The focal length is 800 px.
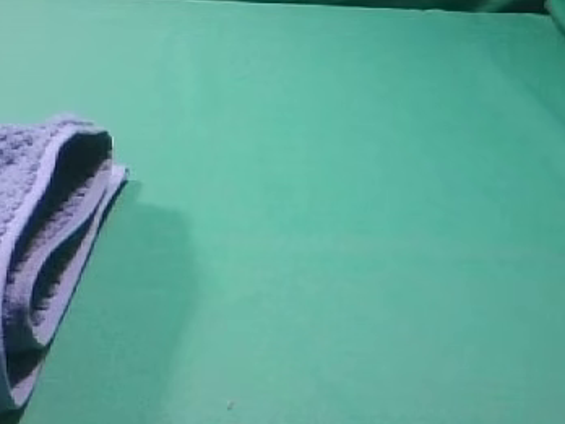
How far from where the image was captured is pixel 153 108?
512mm

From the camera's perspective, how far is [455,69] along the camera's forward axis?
583 millimetres

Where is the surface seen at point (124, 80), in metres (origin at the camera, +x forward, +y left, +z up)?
(0.545, 0.107, 0.088)

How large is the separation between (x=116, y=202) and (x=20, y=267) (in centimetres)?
10.8

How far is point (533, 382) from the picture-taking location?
12.74 inches

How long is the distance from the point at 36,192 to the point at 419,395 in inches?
6.88

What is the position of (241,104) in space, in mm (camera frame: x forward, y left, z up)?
(522, 27, 69)

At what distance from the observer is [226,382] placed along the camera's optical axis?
12.35 inches

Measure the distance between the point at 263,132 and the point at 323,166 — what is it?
51 mm

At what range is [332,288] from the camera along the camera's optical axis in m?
0.37

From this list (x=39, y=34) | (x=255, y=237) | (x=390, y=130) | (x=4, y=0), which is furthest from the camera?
(x=4, y=0)

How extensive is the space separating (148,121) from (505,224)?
0.22 meters

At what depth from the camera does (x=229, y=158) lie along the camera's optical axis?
0.46m

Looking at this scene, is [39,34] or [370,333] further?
[39,34]

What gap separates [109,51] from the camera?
0.59 meters

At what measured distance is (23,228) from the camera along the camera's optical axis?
30.8 centimetres

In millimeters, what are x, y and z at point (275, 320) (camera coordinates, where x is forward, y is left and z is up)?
(347, 3, -47)

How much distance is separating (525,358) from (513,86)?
27.4 centimetres

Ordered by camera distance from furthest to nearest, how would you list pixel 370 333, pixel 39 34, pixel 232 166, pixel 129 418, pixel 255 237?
1. pixel 39 34
2. pixel 232 166
3. pixel 255 237
4. pixel 370 333
5. pixel 129 418

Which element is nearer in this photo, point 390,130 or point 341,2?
point 390,130

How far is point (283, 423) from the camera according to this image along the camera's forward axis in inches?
11.72

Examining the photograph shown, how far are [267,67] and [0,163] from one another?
0.24 m

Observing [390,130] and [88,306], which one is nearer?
[88,306]
